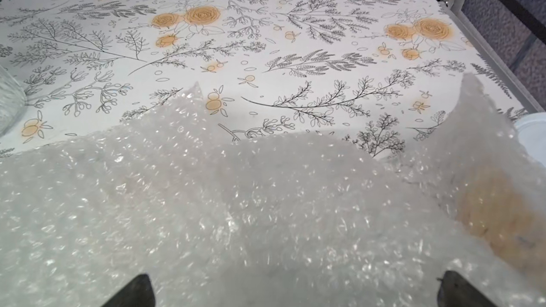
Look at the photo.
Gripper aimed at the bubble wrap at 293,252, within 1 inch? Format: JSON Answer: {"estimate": false}
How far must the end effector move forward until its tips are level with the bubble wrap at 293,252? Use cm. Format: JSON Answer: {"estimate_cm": 5.6}
